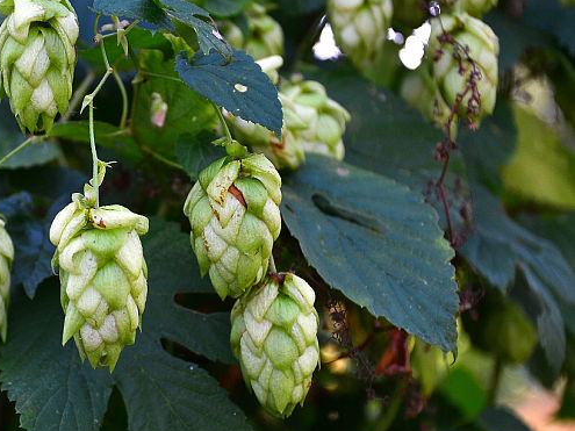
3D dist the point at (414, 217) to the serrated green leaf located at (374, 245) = 15 mm
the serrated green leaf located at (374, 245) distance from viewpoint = 286 mm
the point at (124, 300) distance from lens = 226 mm
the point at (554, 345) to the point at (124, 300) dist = 161 mm
